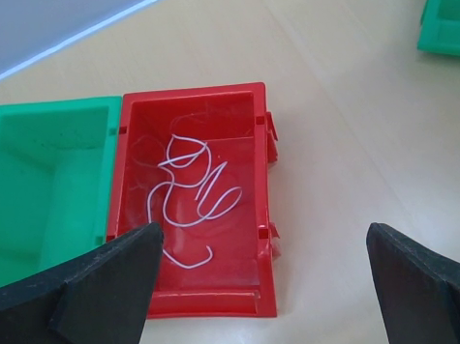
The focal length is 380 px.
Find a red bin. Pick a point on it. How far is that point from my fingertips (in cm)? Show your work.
Where the fingertips would meet: pixel (263, 231), depth: about 14.9 cm
Red bin: pixel (247, 296), depth: about 28.3 cm
Ahead = object depth - fingertip depth = 28.3 - 14.9 = 13.4 cm
Right of the fingertips: about -1.7 cm
Down from the fingertips: about 6.3 cm
Distance = sqrt(ahead^2 + right^2 + down^2) = sqrt(13.4^2 + (-1.7)^2 + 6.3^2) = 14.9 cm
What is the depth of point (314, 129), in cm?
37.0
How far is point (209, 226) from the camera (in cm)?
34.4
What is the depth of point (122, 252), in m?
0.114
